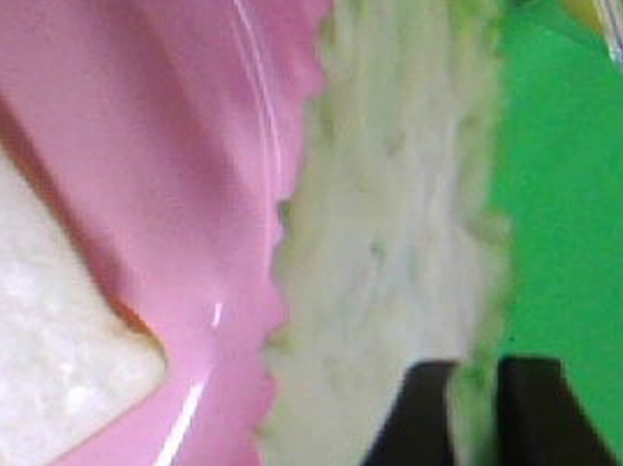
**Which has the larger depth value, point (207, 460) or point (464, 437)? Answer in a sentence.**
Of the pair point (207, 460) and point (464, 437), the one farther out is point (207, 460).

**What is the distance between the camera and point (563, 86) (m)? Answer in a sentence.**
Seen from the camera, point (563, 86) lies at a depth of 0.251 m.

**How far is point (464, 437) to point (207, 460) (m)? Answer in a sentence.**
The vector from point (464, 437) to point (207, 460) has a length of 0.124 m.

